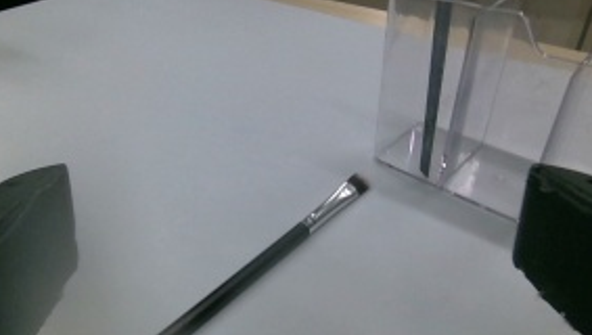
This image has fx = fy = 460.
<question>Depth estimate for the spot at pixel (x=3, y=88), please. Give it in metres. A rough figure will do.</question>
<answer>0.36 m</answer>
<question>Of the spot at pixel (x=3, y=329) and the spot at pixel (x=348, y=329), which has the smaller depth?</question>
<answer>The spot at pixel (x=3, y=329)</answer>
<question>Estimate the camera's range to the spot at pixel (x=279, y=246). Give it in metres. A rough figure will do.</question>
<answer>0.21 m</answer>
